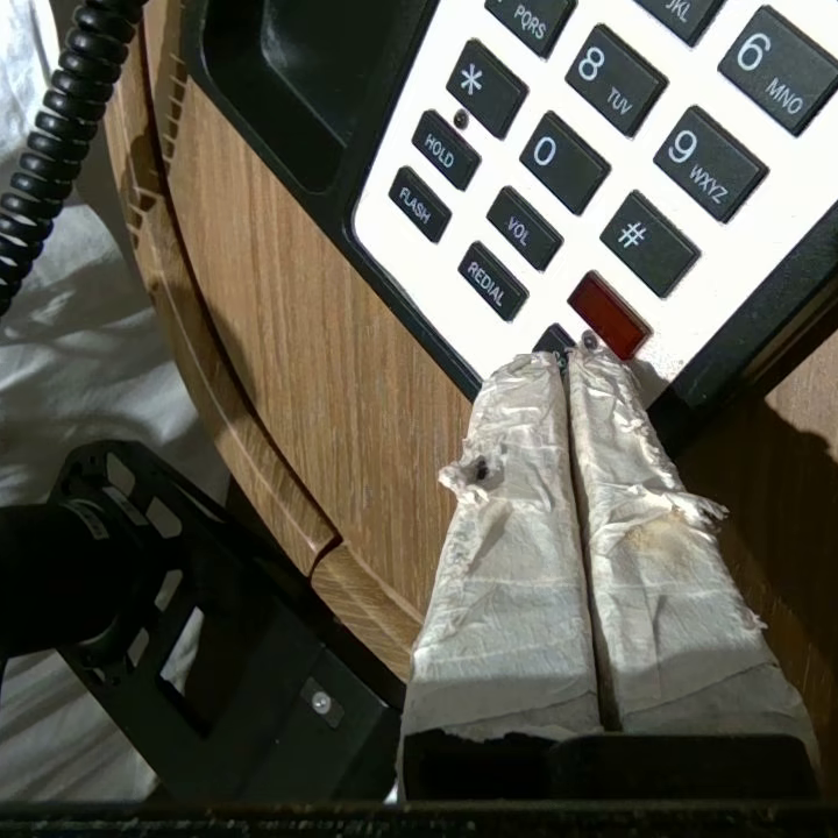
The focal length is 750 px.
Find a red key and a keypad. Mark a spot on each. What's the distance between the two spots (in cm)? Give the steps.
Red key: pixel (609, 313), depth: about 12.6 cm
Keypad: pixel (611, 153), depth: about 11.9 cm
Offset in the image plane: about 2.4 cm
Depth offset = 12.6 - 11.9 = 0.7 cm
Total distance = sqrt(offset in the image plane^2 + depth offset^2) = sqrt(2.4^2 + 0.7^2) = 2.5 cm
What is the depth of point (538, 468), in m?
0.097
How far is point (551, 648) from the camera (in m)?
0.077
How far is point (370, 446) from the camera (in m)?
0.217
